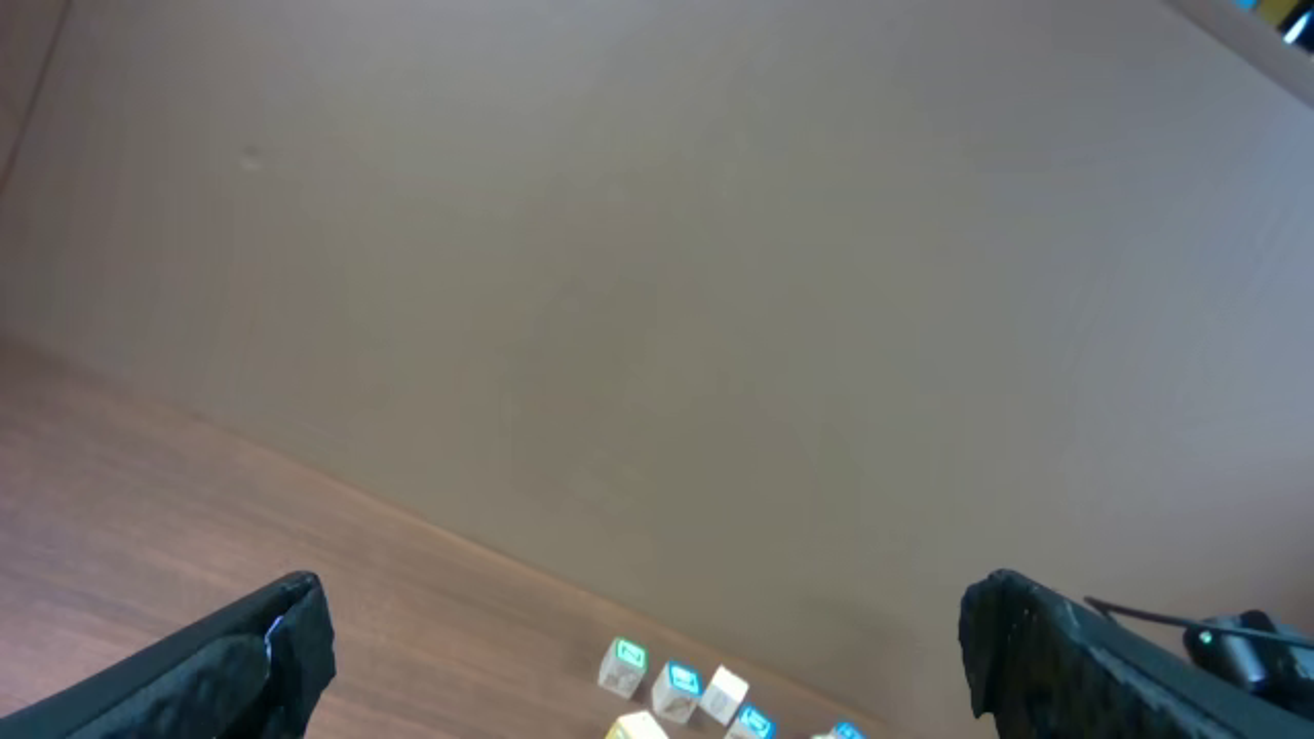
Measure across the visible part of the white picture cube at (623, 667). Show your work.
Physical size ≈ 4.1 cm
Opposite edges: (612, 691), (635, 643)
Size in pixels = √((635 − 612)² + (691 − 643)²) = 53 px
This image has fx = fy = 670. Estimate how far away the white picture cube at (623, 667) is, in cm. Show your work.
Distance = focal length × physical size ÷ size in pixels = 670 × 4.1 ÷ 53 = 51.8 cm
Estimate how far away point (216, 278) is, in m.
0.593
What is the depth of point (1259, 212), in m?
0.624
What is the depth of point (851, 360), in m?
0.640
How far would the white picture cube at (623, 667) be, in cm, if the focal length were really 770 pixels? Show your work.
Distance = focal length × physical size ÷ size in pixels = 770 × 4.1 ÷ 53 = 59.6 cm
